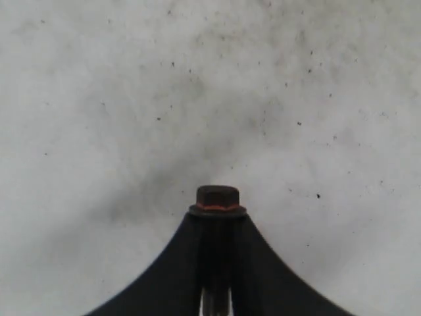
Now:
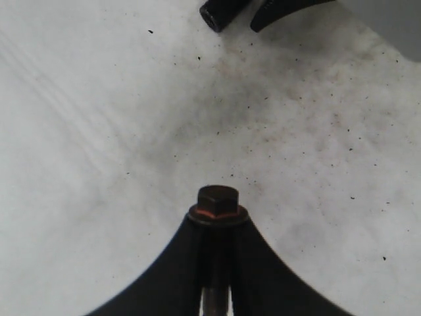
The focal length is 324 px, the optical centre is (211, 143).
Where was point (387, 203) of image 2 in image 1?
[334, 139]
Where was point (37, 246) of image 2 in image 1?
out of view
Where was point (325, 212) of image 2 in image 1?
[268, 133]
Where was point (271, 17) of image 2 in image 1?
moved
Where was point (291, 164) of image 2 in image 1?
[244, 72]
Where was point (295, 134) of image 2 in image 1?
[255, 41]
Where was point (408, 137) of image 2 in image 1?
[367, 76]
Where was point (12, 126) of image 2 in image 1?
out of view
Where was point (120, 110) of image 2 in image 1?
out of view
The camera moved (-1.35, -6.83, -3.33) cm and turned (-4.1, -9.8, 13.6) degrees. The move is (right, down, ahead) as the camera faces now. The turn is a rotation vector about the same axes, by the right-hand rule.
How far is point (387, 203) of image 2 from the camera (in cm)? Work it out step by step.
Match in image 1: (334, 139)
Lens distortion: small
Without the rotation = (334, 139) rotated by (4.1, 9.8, -13.6) degrees = (395, 76)
Parallax in y = 76 - 203 = -127 px
Pixels from centre = 76 - 143 = -67 px
Depth = (focal length · move down - pixels from centre · move ahead) / parallax = (324 · (-6.83) - (-67) · (-3.33)) / (-127) = (-2212.92 - 223.11) / (-127) = -2436.03 / (-127) = 19.2 cm
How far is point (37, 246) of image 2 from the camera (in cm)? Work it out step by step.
Match in image 1: out of view, so can't triangulate
Estimated depth ≈ 19.8 cm
